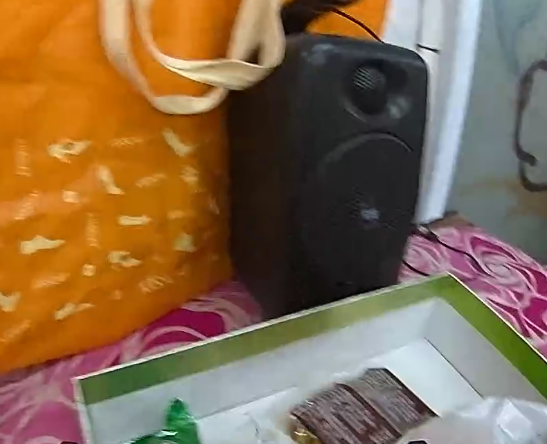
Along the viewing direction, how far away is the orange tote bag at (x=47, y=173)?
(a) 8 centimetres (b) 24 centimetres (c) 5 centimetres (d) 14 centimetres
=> b
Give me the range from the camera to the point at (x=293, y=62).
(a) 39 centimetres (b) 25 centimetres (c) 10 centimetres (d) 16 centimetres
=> b
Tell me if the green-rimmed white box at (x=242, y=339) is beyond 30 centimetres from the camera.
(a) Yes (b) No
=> b
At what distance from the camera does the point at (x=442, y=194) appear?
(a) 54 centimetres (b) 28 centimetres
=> a
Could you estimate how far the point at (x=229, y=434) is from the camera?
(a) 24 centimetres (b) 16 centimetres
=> a
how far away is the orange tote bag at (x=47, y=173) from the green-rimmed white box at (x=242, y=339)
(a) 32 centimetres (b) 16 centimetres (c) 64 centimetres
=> b
